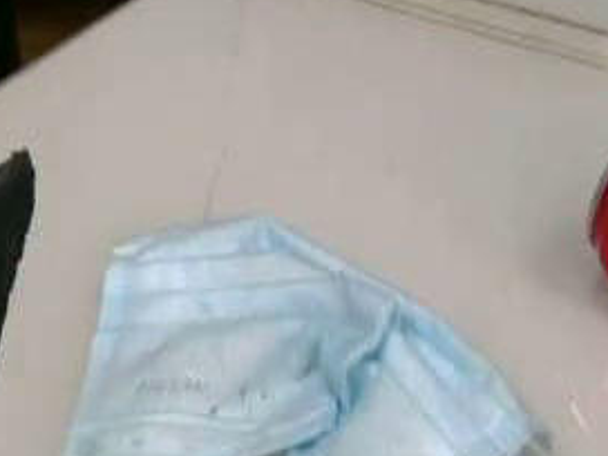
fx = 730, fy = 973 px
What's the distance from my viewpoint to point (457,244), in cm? roughly 28.9 cm
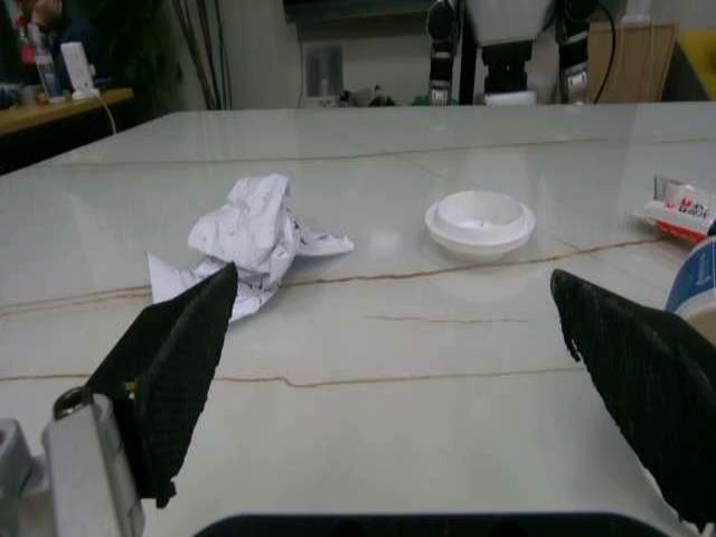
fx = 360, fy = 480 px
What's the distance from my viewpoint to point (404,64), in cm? roughly 223.8 cm
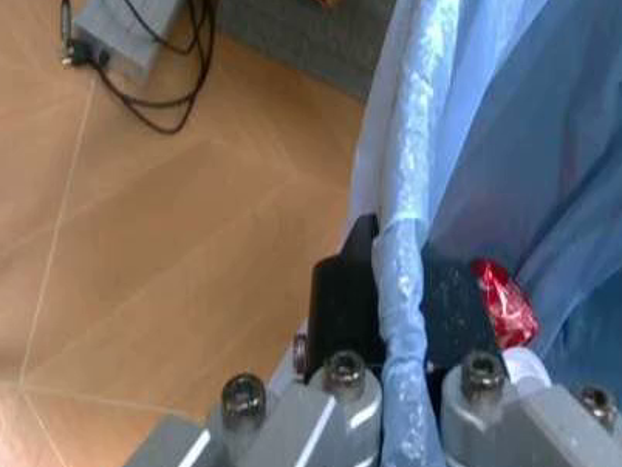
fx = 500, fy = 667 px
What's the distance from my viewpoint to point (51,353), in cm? roughly 75.3 cm
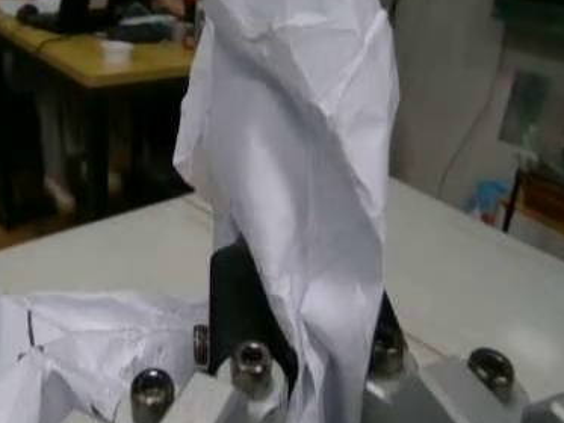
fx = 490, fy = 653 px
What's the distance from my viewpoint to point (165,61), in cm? roughly 155.1 cm
